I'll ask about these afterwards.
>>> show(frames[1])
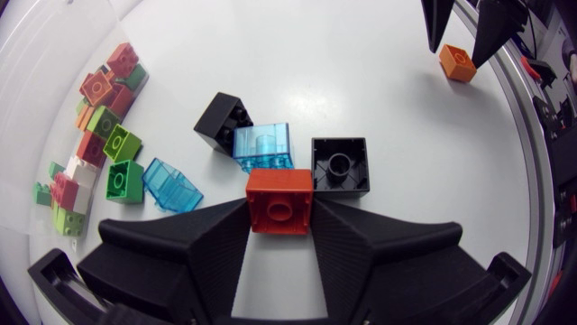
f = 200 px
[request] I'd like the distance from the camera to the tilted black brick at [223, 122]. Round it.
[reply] 12cm.
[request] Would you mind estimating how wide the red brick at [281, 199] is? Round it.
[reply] 3cm.
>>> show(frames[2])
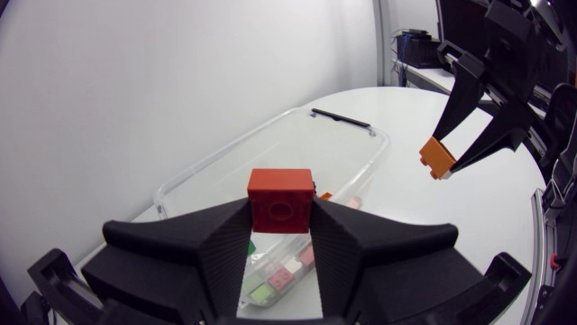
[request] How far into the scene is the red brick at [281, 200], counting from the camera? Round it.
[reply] 9cm.
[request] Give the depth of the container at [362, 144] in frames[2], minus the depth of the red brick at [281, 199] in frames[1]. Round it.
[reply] 18cm.
